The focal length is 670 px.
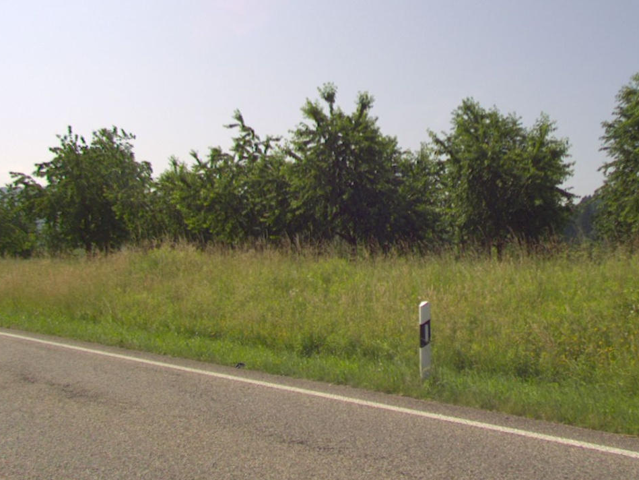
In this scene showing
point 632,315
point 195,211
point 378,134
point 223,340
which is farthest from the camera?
point 195,211

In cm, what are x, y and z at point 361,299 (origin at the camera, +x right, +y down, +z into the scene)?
(74, 99, 1152)

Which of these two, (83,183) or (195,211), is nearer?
(195,211)

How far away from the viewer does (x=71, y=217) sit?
3862cm

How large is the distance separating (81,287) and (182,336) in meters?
6.58

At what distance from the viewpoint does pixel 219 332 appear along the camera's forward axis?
12542 mm

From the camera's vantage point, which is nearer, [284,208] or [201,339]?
[201,339]

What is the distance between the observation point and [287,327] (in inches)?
467

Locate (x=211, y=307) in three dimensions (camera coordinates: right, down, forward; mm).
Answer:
(-2144, 1303, 13645)

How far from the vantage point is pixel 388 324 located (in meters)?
10.2

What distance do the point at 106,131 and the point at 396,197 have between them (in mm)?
36464

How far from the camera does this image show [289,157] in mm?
24585

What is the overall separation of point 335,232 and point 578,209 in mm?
9335

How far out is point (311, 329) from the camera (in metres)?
10.9

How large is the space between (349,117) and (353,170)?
6.82 feet

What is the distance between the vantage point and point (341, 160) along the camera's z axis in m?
26.0

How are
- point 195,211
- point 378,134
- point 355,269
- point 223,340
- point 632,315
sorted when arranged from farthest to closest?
point 195,211 > point 378,134 > point 355,269 > point 223,340 > point 632,315

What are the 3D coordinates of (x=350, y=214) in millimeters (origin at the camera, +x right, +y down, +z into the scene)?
(1182, -948, 25011)

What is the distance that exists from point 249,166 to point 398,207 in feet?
31.7

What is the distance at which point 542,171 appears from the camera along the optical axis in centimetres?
2144

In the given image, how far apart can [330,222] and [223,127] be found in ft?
26.6

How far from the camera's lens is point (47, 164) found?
39132 mm
